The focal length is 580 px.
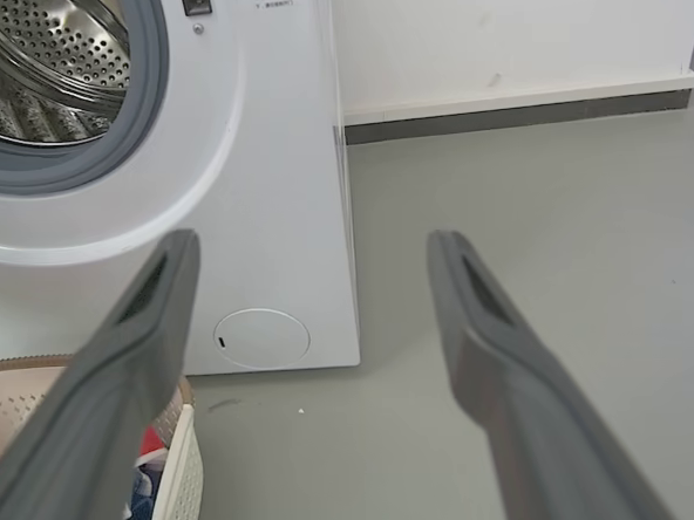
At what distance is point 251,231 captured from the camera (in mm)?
576

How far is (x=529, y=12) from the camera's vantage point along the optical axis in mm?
1011

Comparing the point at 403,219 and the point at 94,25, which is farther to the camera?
the point at 403,219

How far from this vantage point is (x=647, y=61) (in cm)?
108.6

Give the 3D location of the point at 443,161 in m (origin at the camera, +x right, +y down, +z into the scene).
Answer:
(0.179, -0.189, 1.102)

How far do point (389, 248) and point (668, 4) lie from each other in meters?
0.665

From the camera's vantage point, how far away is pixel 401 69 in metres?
1.070

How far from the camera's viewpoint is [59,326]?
66.3 cm

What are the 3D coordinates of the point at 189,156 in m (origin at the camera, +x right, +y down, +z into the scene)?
(-0.151, -0.099, 0.535)

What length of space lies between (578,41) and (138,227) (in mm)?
868

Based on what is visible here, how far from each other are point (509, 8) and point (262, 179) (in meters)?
0.698

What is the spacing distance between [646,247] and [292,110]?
0.631 metres

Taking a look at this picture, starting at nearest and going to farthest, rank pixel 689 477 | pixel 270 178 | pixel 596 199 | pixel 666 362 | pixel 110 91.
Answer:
pixel 270 178
pixel 689 477
pixel 666 362
pixel 110 91
pixel 596 199

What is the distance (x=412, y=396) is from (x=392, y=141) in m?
0.608

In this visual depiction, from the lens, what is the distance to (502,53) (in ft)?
3.471

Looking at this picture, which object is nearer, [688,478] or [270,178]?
[270,178]

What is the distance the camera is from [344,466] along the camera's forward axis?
2.175 ft

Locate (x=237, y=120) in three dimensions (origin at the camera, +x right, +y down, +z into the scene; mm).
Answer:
(-97, -123, 494)

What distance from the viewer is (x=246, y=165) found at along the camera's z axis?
525 mm

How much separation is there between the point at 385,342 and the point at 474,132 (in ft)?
1.855

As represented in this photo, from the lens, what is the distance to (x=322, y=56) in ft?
1.507

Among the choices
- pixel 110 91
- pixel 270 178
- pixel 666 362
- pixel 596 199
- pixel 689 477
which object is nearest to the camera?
pixel 270 178

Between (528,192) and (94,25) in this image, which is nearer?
(94,25)
